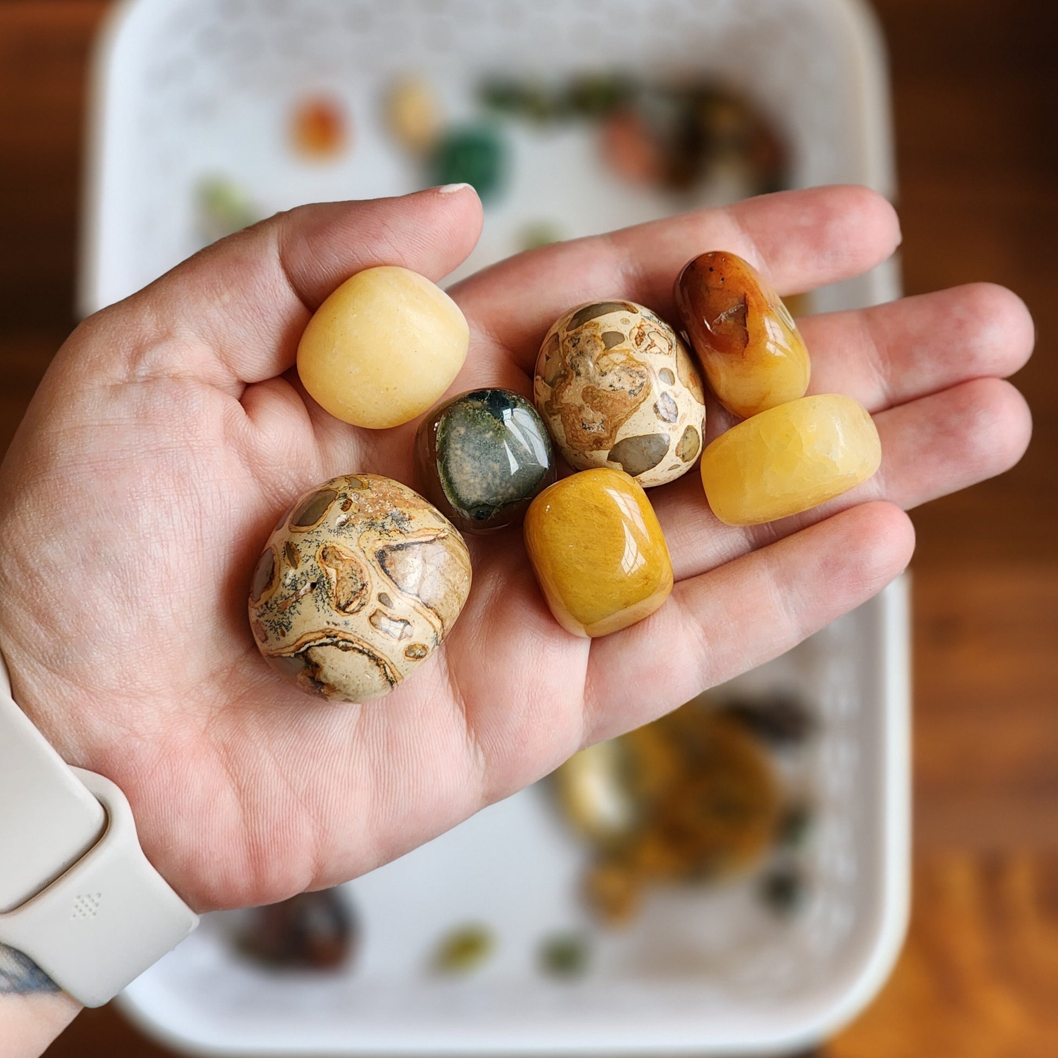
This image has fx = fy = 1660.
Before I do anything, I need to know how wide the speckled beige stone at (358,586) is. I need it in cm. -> About 3.5 cm.
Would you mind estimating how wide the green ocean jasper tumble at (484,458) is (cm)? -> About 2.3 cm.
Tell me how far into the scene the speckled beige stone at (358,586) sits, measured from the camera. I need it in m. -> About 0.254 m.
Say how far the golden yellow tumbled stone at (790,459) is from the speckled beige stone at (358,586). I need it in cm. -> About 7.3 cm.
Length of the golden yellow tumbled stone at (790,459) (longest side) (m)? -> About 0.030 m.
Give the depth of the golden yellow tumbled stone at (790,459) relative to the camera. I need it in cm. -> About 27.0 cm.
